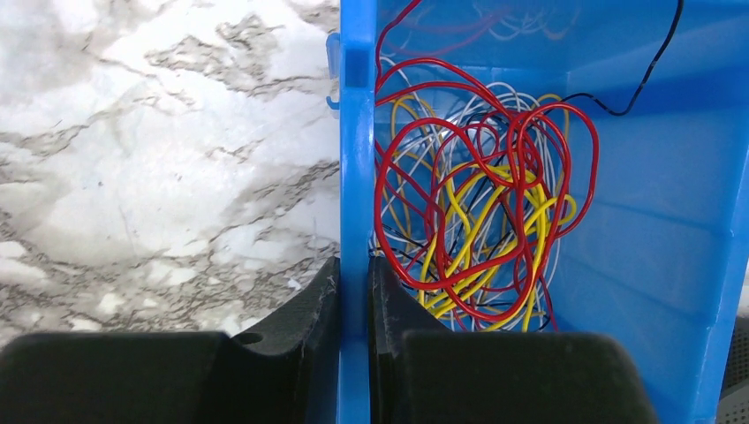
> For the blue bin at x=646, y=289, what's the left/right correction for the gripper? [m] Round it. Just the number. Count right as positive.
+0.13
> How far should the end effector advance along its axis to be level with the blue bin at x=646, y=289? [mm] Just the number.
5
